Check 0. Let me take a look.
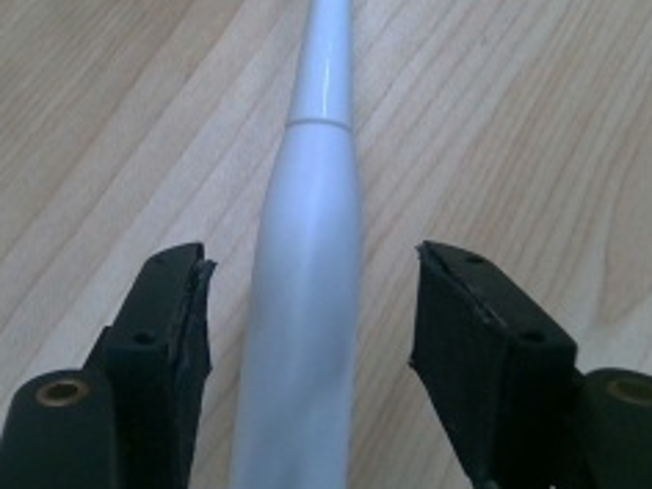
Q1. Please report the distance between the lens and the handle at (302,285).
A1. 0.129m, roughly.

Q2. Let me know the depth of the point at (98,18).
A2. 0.154m from the camera.

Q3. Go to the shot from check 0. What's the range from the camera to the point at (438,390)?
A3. About 0.095m.

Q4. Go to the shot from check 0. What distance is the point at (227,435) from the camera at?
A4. About 0.141m from the camera.

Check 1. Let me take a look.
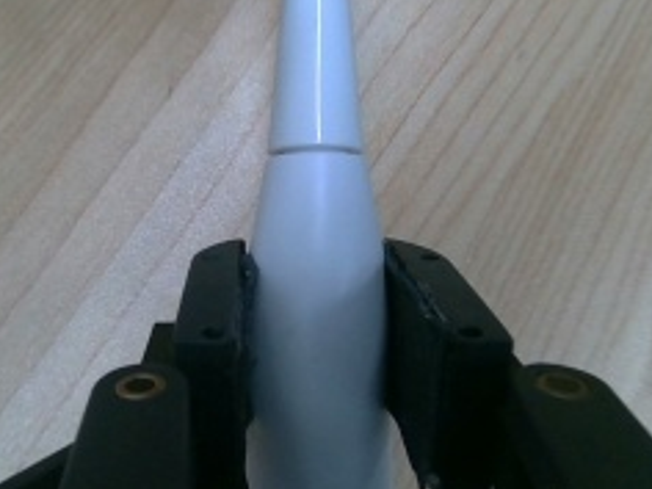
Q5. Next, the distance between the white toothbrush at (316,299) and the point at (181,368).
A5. roughly 0.026m

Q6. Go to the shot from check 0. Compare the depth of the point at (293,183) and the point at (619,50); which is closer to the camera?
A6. The point at (293,183) is closer.

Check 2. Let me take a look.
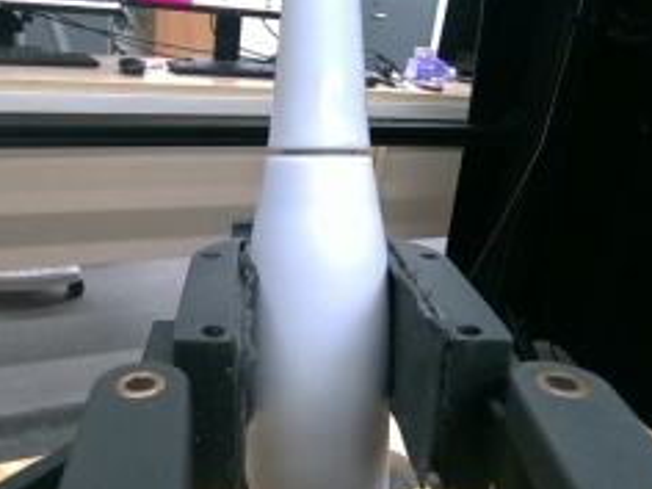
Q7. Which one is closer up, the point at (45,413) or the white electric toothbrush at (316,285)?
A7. The white electric toothbrush at (316,285), I think.

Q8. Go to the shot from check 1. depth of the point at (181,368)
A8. 0.072m, roughly.

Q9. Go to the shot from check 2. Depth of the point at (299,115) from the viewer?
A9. Roughly 0.098m.

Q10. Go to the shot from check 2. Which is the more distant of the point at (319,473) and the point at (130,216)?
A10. The point at (130,216), by depth.

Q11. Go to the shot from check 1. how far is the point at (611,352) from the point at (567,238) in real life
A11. Approximately 0.025m.

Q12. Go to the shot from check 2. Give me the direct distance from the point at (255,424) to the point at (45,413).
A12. About 1.357m.

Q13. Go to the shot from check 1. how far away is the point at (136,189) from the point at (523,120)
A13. About 0.085m apart.

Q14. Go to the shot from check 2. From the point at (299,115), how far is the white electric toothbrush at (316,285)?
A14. Looks like 0.028m.

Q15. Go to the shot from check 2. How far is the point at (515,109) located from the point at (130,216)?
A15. Just about 0.875m.

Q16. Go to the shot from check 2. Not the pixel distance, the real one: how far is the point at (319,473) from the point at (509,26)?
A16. Estimated: 1.346m.

